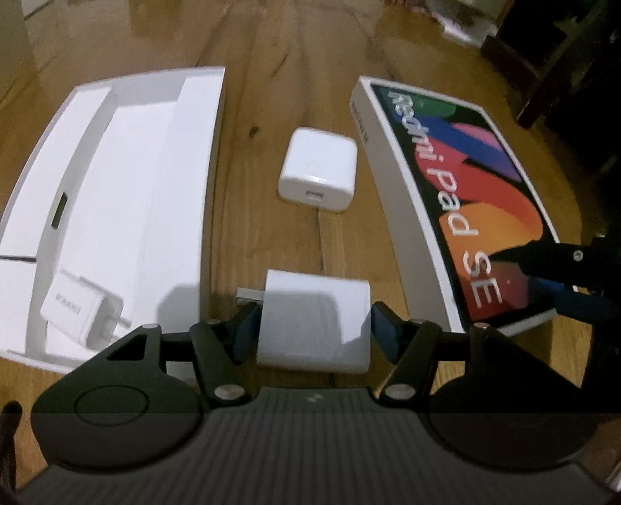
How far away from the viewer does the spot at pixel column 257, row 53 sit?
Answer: around 319 mm
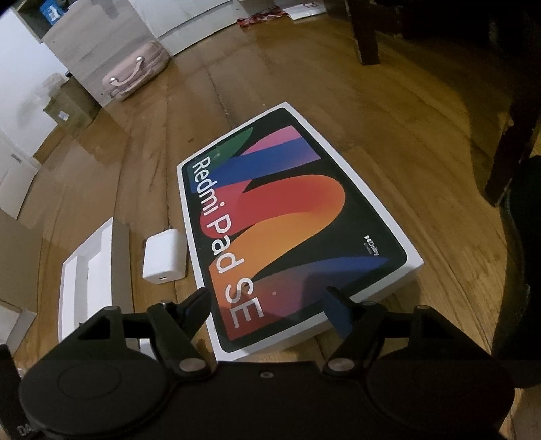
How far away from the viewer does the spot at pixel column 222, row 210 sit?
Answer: around 245 mm
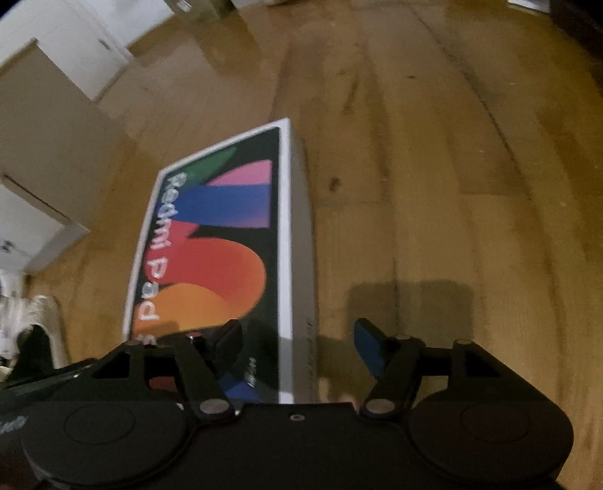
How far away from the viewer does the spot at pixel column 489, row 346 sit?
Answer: around 152 mm
